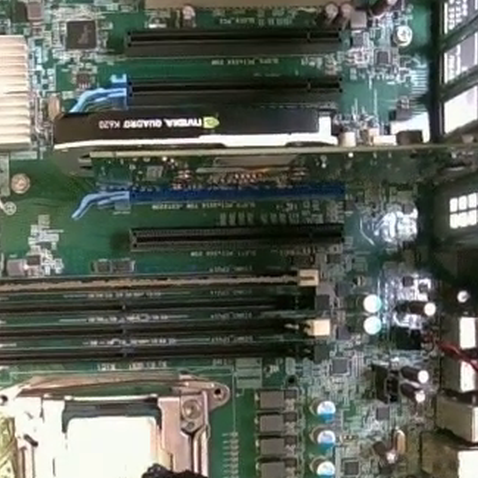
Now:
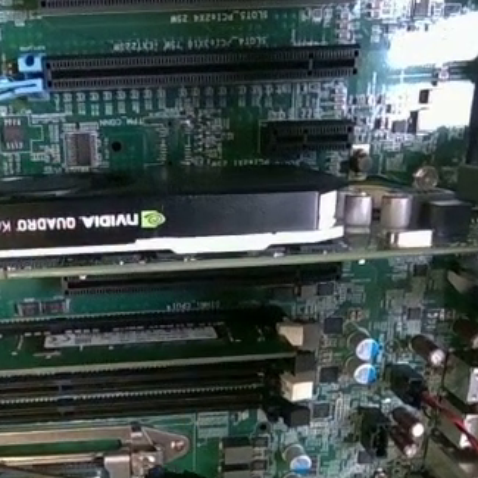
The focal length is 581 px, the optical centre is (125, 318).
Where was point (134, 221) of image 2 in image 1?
[199, 123]
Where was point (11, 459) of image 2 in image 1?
[79, 399]
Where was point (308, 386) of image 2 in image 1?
[326, 324]
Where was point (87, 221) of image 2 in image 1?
[168, 122]
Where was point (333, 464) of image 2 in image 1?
[355, 419]
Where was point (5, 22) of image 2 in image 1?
[100, 62]
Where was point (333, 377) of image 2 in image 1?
[347, 335]
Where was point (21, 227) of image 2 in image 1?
[126, 125]
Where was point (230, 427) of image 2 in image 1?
[263, 378]
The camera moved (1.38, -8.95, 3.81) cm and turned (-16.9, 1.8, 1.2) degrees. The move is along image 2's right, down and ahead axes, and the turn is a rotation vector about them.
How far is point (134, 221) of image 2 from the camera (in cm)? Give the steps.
Same point in image 1: (199, 123)
Lens distortion: small
Corrected for the turn = (199, 123) rotated by (16.9, -1.8, -1.2) degrees = (184, -96)
Shift in y = -96 - 221 = -317 px
Pixels from centre = -96 - 318 = -414 px
Depth = (focal length · move down - pixels from centre · move ahead) / shift = (581 · (-8.95) - (-414) · 3.81) / (-317) = (-5199.95 - (-1577.34)) / (-317) = -3622.61 / (-317) = 11.4 cm
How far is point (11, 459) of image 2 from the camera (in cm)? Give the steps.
Same point in image 1: (79, 399)
Lens distortion: small
Corrected for the turn = (79, 399) rotated by (16.9, -1.8, -1.2) degrees = (60, 227)
Shift in y = 227 - 459 = -232 px
Pixels from centre = 227 - 318 = -91 px
Depth = (focal length · move down - pixels from centre · move ahead) / shift = (581 · (-8.95) - (-91) · 3.81) / (-232) = (-5199.95 - (-346.71)) / (-232) = -4853.24 / (-232) = 20.9 cm
